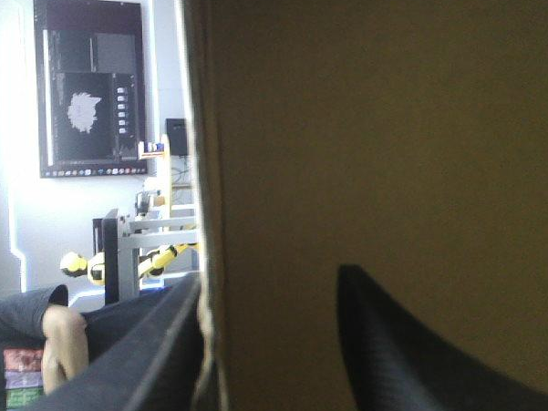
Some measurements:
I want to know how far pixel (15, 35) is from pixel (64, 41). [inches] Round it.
Around 17 in.

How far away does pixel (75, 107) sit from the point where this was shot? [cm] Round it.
It's about 433 cm away.

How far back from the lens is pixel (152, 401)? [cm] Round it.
Pixel (152, 401) sits about 7 cm away.

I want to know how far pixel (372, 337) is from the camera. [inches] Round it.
4 in.

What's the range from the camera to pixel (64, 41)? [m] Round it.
It's about 4.25 m away.

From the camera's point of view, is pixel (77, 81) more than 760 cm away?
no

